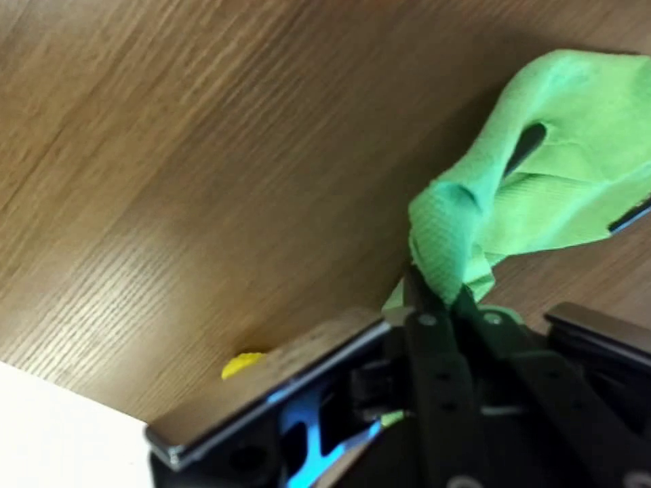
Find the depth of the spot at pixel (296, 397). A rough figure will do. around 10cm
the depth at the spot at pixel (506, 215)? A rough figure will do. around 27cm
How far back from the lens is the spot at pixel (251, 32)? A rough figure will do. around 23cm
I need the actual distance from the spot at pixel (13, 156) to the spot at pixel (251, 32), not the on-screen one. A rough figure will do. around 13cm
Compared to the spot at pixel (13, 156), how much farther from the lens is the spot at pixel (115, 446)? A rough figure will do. around 12cm
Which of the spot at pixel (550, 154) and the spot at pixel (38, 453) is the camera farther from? the spot at pixel (38, 453)
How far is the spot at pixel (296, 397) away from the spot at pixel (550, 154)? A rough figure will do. around 22cm
